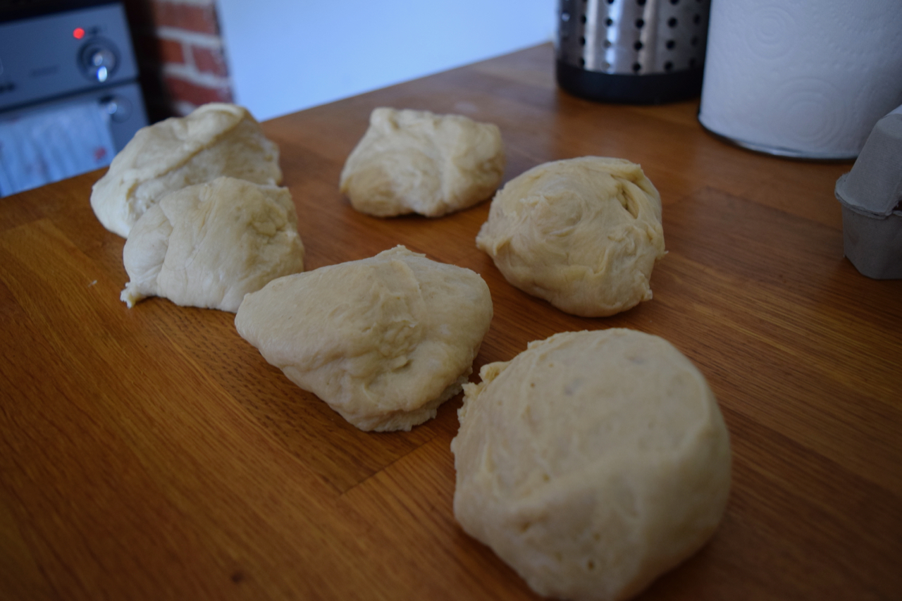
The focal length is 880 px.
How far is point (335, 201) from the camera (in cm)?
54.7
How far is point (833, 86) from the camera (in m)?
0.52
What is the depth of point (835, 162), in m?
0.55
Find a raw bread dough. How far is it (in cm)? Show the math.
Position in the image: (373, 335)
Edge pixels: (238, 331), (483, 335)
Size in pixels = √((483 - 238)² + (335 - 331)²) = 245 px
Real size ≈ 11.0 cm
Distance from the camera = focal length · real size / size in pixels = 880 · 11.0 / 245 = 39.5 cm
